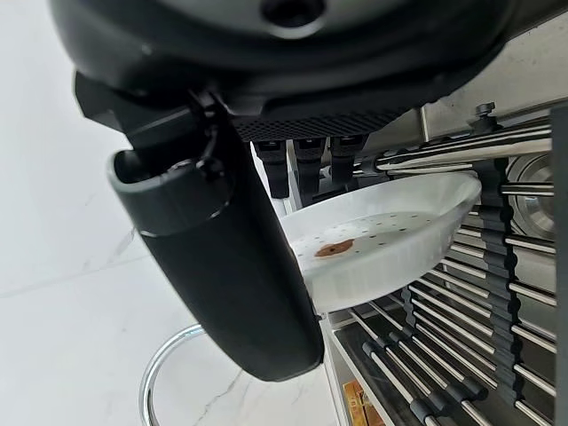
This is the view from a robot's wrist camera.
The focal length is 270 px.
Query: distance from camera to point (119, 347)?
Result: Approximately 47.5 centimetres
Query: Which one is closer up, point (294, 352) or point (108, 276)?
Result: Point (294, 352)
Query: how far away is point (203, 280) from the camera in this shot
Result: Approximately 6.1 centimetres
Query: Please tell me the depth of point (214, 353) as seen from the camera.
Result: Approximately 50.4 centimetres
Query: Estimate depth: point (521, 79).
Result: Approximately 13.3 centimetres
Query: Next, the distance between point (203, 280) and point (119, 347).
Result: Approximately 53.7 centimetres
